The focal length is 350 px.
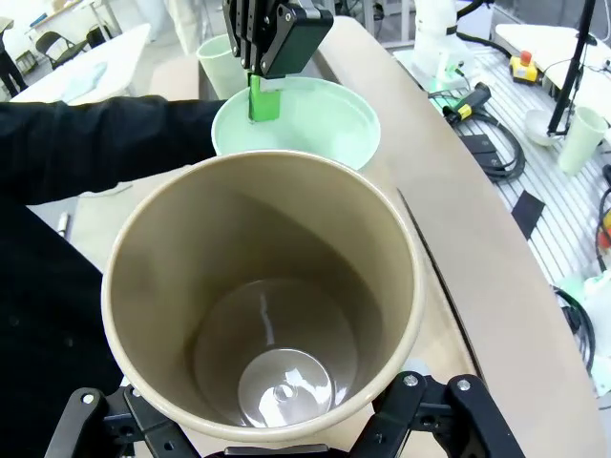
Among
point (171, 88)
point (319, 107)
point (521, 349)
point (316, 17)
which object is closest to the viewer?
point (316, 17)

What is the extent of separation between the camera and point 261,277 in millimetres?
163

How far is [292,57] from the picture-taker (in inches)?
7.68

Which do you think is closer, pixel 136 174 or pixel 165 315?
pixel 165 315

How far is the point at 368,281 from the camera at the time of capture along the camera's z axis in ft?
0.428

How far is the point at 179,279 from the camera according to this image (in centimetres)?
12.9

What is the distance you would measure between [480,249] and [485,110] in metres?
0.544

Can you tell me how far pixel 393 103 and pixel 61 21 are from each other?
4047 mm

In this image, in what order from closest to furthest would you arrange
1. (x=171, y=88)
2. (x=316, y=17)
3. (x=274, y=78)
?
(x=316, y=17) → (x=274, y=78) → (x=171, y=88)

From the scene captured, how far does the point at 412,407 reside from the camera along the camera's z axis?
0.268 ft

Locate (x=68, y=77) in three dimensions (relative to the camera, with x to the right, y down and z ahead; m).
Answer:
(-0.914, -0.630, 1.059)

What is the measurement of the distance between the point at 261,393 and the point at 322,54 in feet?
2.420

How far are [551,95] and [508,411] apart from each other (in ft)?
3.109

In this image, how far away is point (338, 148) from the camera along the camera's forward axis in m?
0.251

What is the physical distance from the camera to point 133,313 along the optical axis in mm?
96

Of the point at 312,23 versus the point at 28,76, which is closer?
the point at 312,23

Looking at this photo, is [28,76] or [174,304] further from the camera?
[28,76]

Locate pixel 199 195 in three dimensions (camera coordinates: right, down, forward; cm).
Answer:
(-3.6, -1.5, 12.0)

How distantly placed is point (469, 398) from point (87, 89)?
49.54 inches

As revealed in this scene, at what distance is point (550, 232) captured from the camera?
22.52 inches

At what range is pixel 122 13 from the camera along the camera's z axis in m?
2.767

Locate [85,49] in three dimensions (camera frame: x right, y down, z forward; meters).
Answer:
(-2.398, -2.111, 2.974)

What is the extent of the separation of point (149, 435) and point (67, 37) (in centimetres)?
441.3
